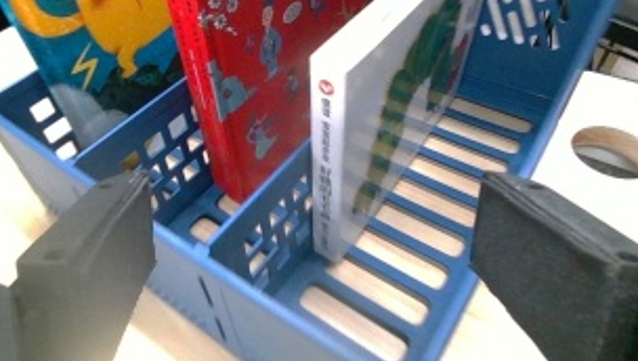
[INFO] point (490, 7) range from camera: 30.6cm
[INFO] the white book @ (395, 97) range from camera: 22.7cm
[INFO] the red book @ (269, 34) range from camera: 23.8cm
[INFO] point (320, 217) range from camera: 23.5cm
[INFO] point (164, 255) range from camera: 18.2cm
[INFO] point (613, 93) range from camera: 36.0cm
